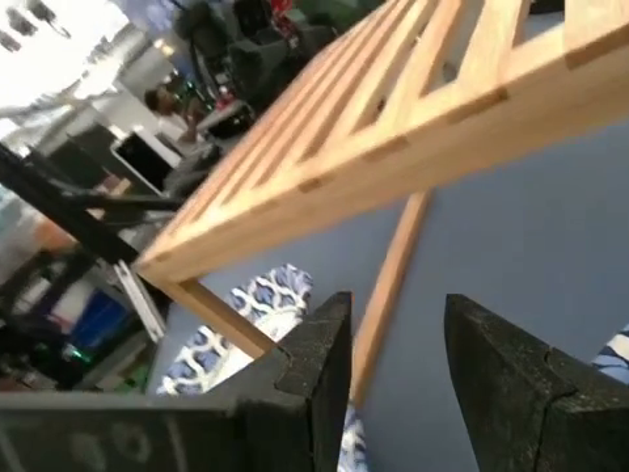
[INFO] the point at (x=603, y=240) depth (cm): 23.7
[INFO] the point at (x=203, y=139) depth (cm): 94.1
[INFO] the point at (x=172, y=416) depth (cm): 3.6
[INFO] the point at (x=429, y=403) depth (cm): 24.7
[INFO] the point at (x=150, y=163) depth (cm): 124.8
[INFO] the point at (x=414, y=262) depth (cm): 34.4
